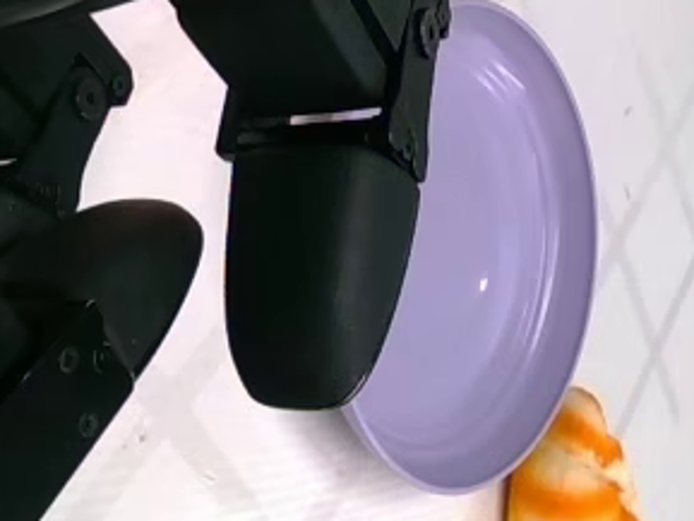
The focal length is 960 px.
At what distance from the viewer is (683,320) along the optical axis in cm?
63.6

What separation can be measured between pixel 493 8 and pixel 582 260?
13.4 centimetres

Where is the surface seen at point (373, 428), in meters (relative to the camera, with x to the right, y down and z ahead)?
(0.010, 0.064, 0.370)

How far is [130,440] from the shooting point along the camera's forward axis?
11.60 inches

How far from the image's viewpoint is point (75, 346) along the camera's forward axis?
10.2 centimetres

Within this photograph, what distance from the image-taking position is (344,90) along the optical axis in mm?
125

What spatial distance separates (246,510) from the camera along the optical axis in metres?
0.34

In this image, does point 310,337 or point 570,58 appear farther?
point 570,58

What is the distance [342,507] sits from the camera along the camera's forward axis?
377 millimetres

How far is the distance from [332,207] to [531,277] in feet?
1.16

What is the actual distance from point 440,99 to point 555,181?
89mm

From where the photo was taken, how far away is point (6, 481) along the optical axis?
9.6 cm

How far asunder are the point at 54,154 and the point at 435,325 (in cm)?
30.4

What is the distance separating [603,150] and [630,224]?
0.186ft

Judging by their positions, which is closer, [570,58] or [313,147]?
[313,147]

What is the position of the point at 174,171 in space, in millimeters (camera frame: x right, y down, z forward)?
(-55, -29, 302)

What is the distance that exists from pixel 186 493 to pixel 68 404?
0.22 metres

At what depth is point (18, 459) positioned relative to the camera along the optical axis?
97 millimetres

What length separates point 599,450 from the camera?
0.47 m

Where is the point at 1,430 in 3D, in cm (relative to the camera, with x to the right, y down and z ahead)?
(-3.4, 1.7, 9.4)
